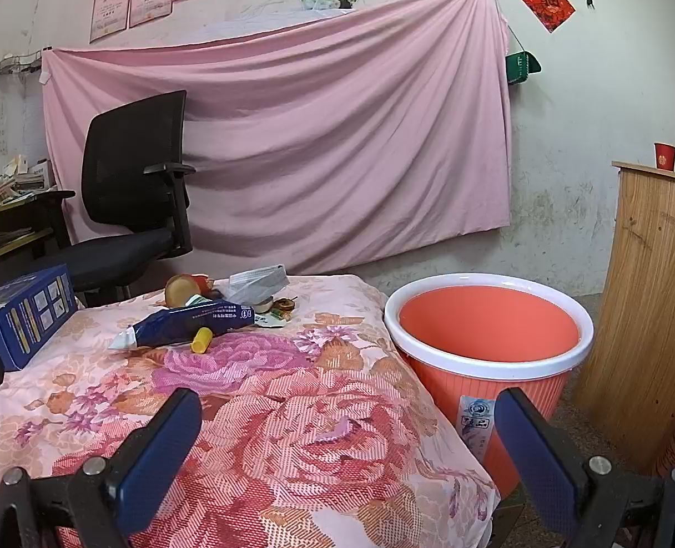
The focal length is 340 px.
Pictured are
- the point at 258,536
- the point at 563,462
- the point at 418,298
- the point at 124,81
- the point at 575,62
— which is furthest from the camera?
the point at 575,62

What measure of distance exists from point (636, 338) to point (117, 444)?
3.110ft

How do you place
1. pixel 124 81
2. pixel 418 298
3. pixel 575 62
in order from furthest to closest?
pixel 575 62 → pixel 124 81 → pixel 418 298

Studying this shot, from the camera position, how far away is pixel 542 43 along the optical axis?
3.538 feet

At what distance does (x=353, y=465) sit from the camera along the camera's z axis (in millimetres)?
158

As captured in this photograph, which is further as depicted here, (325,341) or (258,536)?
(325,341)

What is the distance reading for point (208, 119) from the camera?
1.07 metres

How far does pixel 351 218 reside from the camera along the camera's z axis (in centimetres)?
119.7

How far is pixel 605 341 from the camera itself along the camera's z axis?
67.8cm

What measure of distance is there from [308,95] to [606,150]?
1.48m

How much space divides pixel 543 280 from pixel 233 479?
1.67m

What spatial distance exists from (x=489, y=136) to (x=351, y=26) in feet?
2.17

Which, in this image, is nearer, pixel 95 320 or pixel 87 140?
pixel 95 320

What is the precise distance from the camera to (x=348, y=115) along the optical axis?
1096mm

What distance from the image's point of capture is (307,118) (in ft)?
3.60

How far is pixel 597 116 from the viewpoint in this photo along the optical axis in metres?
1.20

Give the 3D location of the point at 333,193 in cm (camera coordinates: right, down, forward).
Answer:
(-1.3, -28.6, 119.1)

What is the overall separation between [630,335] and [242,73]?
139.7 cm

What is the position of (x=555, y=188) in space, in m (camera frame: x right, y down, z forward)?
(0.998, -0.412, 1.301)

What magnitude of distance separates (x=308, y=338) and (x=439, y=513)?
202 millimetres

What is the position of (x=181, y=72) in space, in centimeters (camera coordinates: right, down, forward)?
(-55.0, -72.0, 96.3)

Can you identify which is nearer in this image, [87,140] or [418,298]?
[418,298]

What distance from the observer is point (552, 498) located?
0.06m
